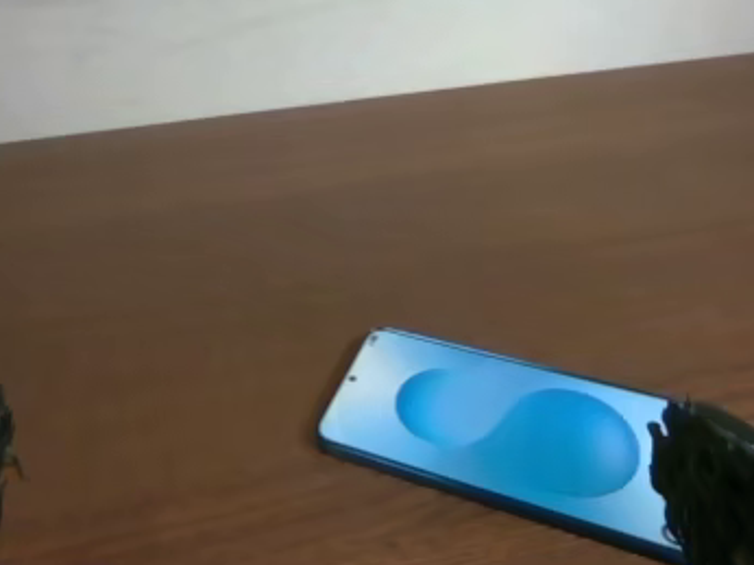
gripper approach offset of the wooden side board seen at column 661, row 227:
31.5 cm
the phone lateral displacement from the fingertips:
right by 6.3 cm
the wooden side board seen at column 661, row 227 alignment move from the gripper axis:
right by 19.8 cm; down by 14.7 cm
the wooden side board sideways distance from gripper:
right by 19.8 cm
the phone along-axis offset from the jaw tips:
15.6 cm
